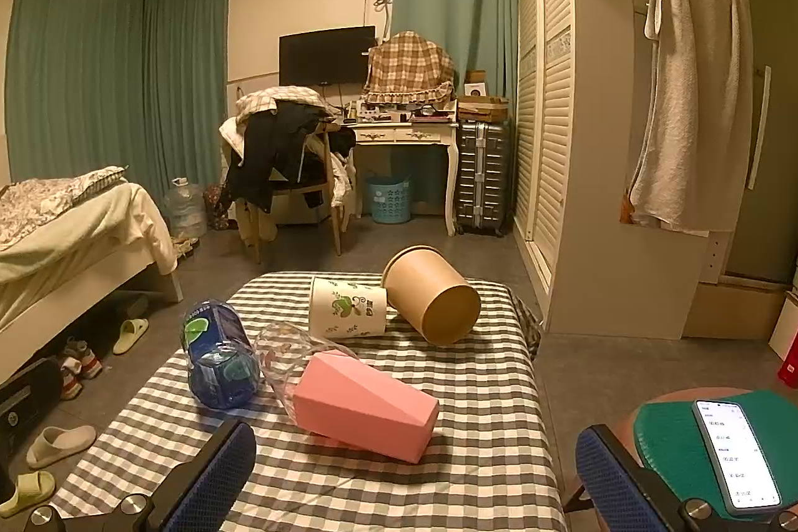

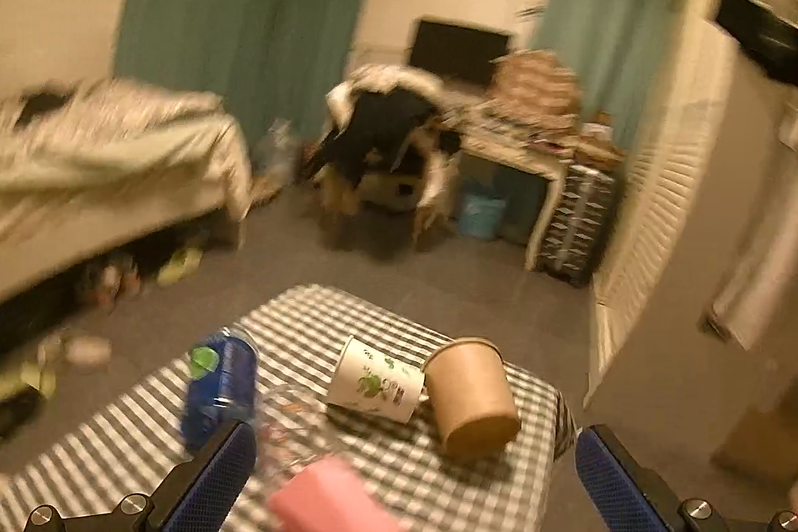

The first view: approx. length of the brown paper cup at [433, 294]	0.119 m
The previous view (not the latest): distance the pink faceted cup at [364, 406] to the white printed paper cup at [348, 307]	0.159 m
